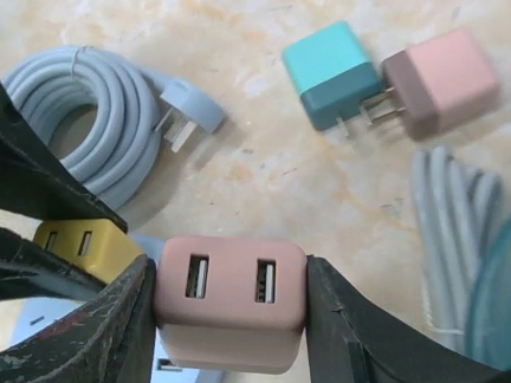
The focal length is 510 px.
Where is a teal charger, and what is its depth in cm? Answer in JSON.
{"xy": [327, 62], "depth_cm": 26.9}
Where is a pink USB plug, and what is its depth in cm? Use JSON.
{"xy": [232, 280], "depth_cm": 13.2}
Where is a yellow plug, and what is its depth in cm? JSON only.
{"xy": [86, 241], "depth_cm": 22.4}
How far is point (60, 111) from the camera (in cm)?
33.0
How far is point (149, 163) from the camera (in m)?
0.300
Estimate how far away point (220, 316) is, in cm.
12.7
